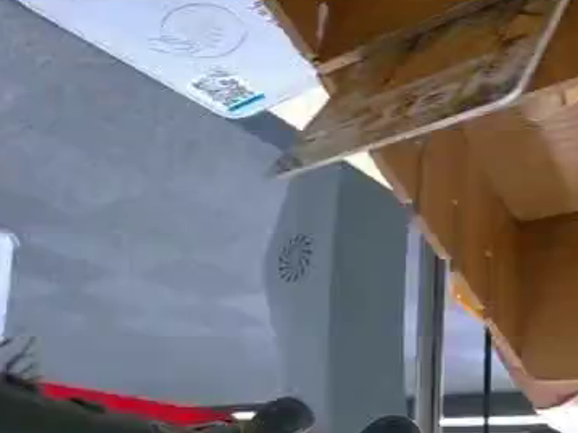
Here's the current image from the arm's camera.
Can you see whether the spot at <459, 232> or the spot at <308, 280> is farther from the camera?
The spot at <308, 280>
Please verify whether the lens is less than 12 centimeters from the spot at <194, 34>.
Nope
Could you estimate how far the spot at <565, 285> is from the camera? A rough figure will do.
23 centimeters
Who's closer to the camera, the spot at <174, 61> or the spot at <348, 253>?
The spot at <174, 61>
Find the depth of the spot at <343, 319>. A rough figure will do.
116 centimeters
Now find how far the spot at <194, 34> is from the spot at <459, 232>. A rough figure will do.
12 centimeters
